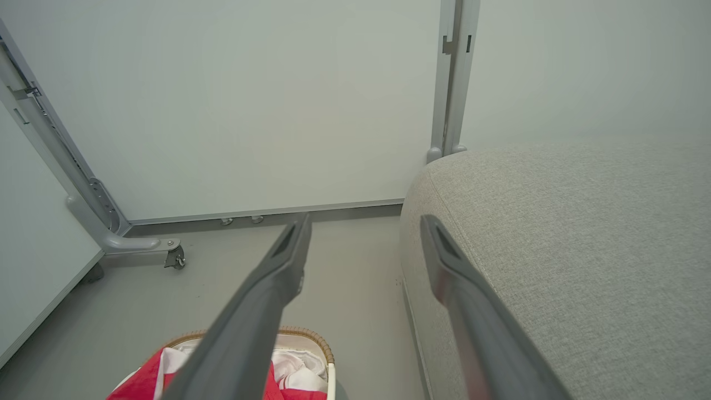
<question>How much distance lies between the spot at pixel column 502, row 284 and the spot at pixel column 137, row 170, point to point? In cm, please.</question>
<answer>About 95 cm.</answer>
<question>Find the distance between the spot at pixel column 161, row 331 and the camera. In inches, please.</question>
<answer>Roughly 25 in from the viewpoint.</answer>
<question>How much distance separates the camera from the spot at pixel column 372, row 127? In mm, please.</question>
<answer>It's about 708 mm away.</answer>
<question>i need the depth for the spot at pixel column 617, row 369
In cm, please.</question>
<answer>Estimated at 17 cm.</answer>
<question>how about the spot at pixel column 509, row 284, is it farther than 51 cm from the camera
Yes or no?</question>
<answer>No</answer>
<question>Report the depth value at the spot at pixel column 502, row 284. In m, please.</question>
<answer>The camera is 0.25 m from the spot at pixel column 502, row 284.</answer>
